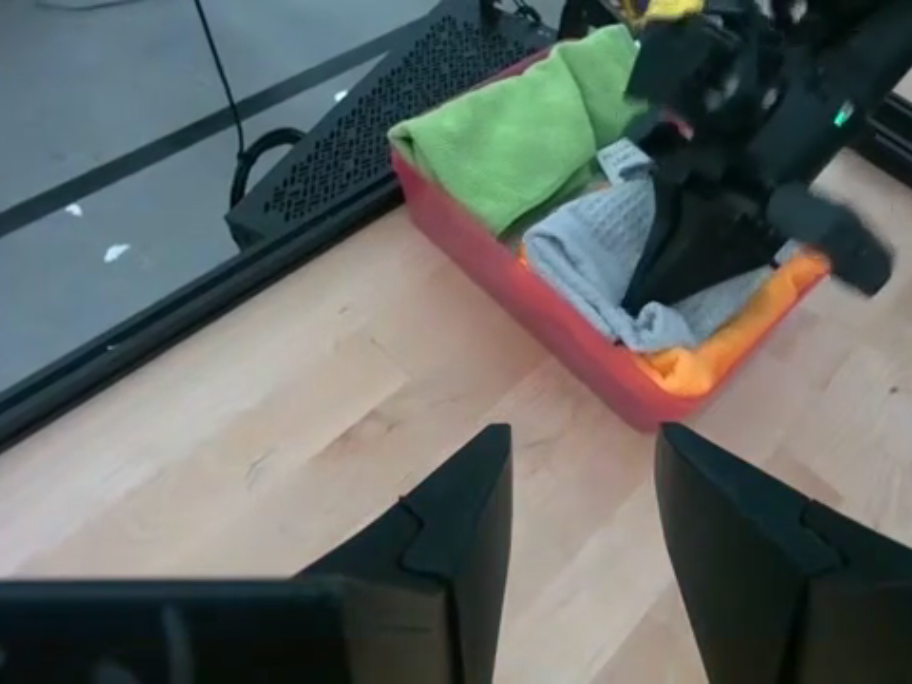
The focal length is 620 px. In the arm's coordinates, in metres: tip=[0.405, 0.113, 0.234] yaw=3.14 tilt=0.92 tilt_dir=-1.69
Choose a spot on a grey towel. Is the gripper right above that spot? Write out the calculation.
Grey towel: at (607, 247)
Going straight down, the gripper lands at: (481, 635)
Gap right in the image ≈ 0.056 m
Gap up in the image ≈ 0.189 m
Image right, in the arm's axes = (cos(yaw), sin(yaw)) = (cos(3.14), sin(3.14)) = (-1.000, 0.002)
Image up, in the arm's axes = (-sin(yaw), cos(yaw)) = (-0.002, -1.000)
Move = gap right · image right + gap up · image up = 0.056 · (-1.000, 0.002) + 0.189 · (-0.002, -1.000) = (-0.056, -0.189) m
Goal = tip + move = (0.405, 0.113) + (-0.056, -0.189) = (0.349, -0.076) m
Distance to move = √((-0.056)² + (-0.189)²) = 0.197 m
Lined up (within 0.02 m)? 0.197 ≥ 0.02, so no
